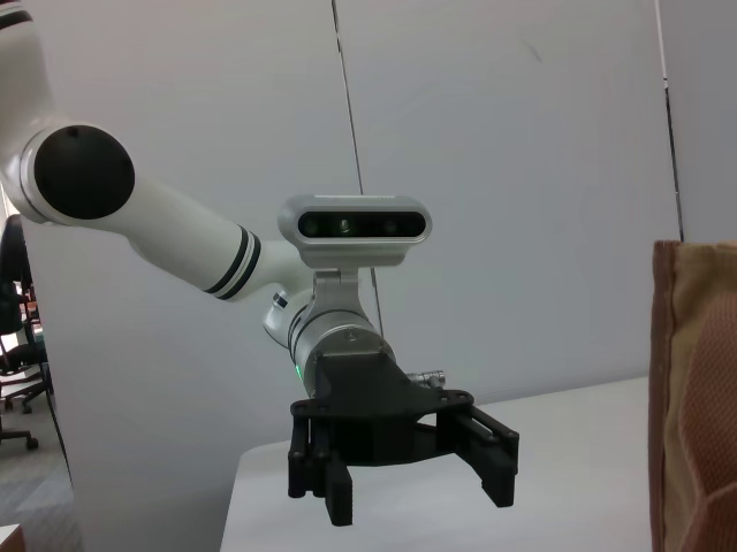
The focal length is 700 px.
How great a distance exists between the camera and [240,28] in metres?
0.813

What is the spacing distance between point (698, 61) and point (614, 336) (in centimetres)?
35.4

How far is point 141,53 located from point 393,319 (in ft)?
1.402

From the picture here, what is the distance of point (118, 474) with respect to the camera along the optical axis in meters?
0.842

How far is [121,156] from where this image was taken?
1.505ft

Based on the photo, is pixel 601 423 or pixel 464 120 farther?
pixel 464 120

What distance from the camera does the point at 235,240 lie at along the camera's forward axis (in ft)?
1.766

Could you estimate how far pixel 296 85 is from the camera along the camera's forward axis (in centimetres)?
82.7

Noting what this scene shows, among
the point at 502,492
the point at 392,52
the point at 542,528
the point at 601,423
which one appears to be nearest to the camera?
the point at 502,492

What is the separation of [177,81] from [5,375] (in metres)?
4.950

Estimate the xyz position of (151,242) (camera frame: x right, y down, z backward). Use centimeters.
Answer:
(-16.2, -2.6, -50.4)

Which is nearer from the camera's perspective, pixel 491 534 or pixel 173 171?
pixel 491 534

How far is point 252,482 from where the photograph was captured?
71.1 cm

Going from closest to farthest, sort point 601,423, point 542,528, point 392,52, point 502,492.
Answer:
point 502,492, point 542,528, point 601,423, point 392,52

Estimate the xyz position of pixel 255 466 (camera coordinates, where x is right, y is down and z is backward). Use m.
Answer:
(-0.132, 0.206, -0.762)

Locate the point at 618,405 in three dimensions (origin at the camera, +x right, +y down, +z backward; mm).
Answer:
(275, 145, -796)

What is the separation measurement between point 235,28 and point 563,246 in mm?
479

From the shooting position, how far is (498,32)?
2.806ft

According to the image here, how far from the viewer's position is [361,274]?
85.8 cm

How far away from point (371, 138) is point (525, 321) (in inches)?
11.90

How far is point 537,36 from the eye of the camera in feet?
2.829

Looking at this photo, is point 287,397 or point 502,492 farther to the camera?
point 287,397

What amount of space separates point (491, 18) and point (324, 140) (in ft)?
0.827
